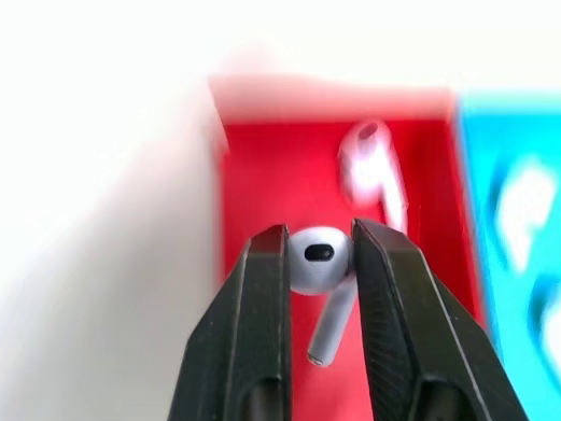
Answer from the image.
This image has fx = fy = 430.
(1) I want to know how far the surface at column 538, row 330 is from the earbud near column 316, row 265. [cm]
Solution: ~11.8 cm
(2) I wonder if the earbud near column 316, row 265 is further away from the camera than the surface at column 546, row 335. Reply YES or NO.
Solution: NO
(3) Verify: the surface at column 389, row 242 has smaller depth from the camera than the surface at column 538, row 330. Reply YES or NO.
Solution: YES
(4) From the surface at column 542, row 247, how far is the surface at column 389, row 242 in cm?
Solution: ~12.1 cm
